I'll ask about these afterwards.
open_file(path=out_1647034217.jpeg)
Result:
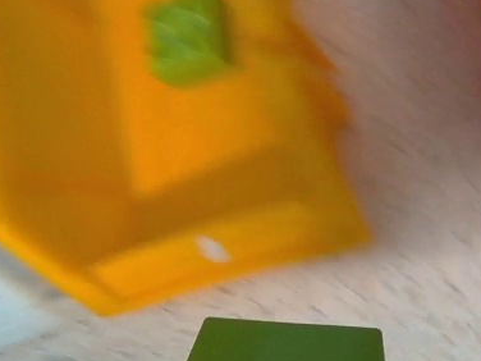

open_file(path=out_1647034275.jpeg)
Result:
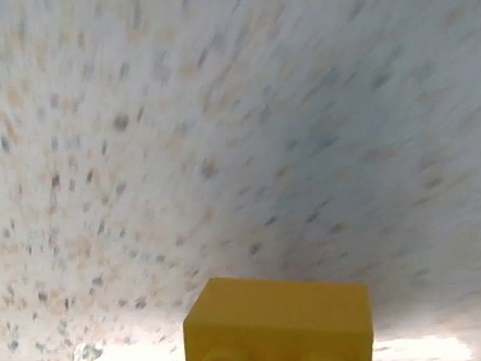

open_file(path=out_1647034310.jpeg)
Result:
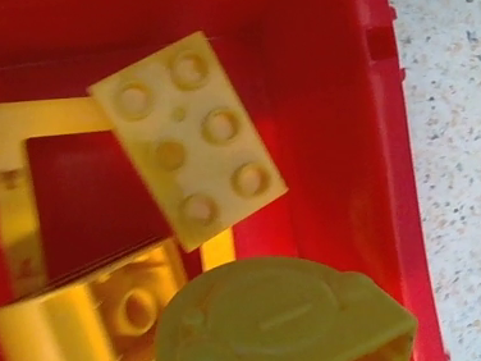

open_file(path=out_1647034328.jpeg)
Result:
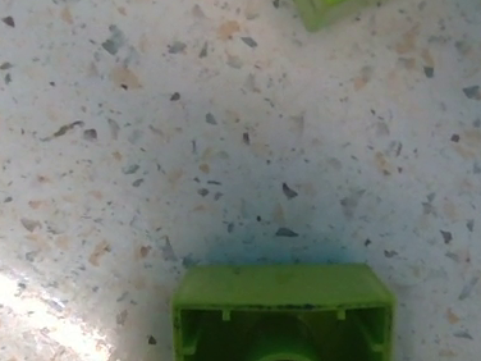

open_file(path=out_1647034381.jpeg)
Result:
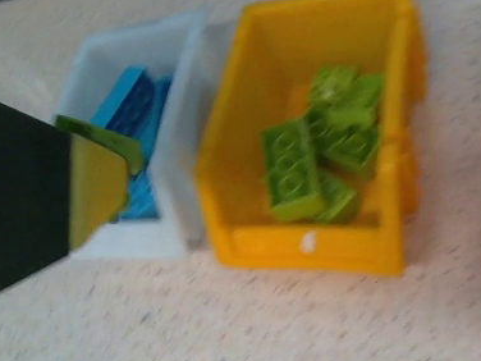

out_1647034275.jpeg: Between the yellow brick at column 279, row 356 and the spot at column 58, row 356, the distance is 8.3 cm.
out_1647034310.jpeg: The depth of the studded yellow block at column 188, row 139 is 13.1 cm.
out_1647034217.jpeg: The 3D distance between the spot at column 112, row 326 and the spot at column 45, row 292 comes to 4.0 cm.
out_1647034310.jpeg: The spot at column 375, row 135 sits 11.8 cm from the camera.
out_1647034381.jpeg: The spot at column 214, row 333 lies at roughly 33.1 cm from the camera.
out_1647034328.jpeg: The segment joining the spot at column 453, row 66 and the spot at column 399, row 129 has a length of 1.4 cm.
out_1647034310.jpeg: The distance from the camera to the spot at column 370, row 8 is 11.5 cm.
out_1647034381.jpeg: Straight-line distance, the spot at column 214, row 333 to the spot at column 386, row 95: 18.7 cm.
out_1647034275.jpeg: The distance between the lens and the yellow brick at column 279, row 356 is 7.9 cm.
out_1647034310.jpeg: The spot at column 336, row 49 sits 12.6 cm from the camera.
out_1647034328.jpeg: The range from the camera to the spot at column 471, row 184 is 9.0 cm.
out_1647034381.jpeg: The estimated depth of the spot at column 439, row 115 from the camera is 34.2 cm.
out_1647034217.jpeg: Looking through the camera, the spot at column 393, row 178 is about 19.3 cm away.
